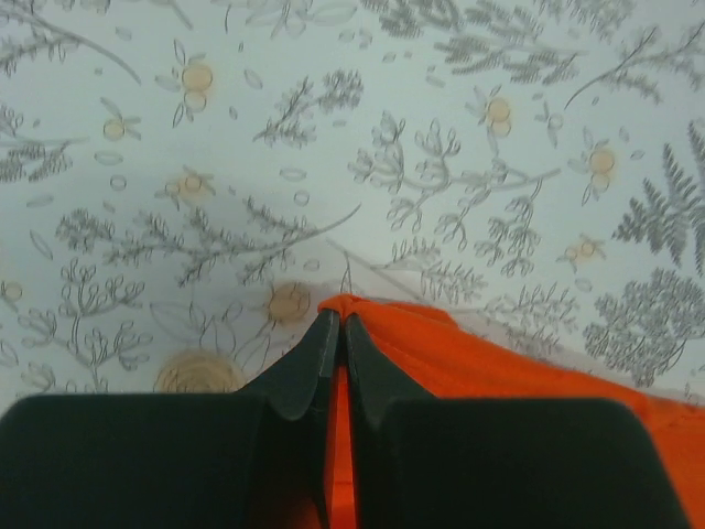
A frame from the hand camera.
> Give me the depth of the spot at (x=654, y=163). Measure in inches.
I'd say 8.3in.
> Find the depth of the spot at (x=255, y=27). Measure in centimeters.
It's about 19.0cm away.
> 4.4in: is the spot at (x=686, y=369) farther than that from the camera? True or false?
True
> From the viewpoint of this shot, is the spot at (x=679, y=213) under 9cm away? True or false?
False
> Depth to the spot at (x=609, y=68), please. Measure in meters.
Roughly 0.208m.
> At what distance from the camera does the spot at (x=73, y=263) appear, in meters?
Approximately 0.184m.
